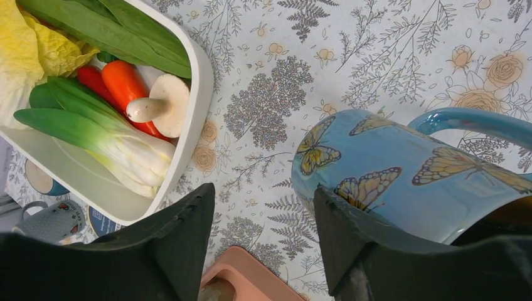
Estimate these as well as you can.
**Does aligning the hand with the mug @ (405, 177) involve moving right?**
yes

